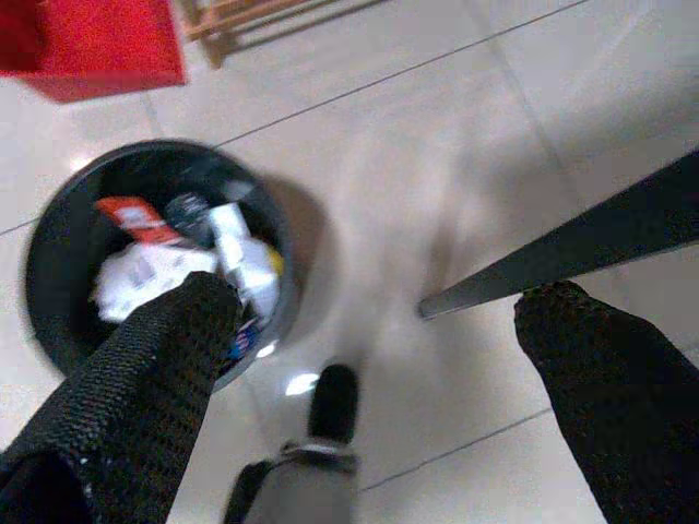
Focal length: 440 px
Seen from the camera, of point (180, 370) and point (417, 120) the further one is point (417, 120).
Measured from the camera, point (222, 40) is 68 cm away.
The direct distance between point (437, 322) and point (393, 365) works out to 8 cm.
